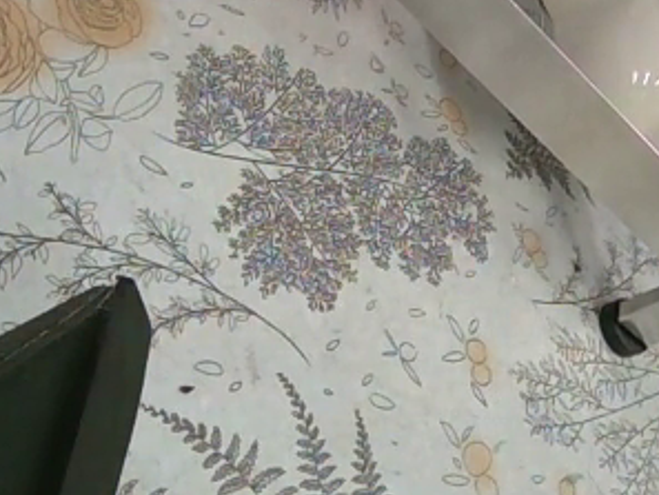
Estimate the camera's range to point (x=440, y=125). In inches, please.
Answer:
Roughly 14.1 in.
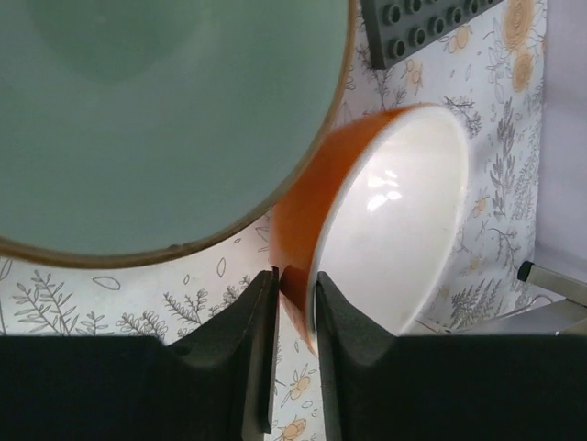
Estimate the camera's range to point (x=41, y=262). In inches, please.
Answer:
Roughly 3.4 in.
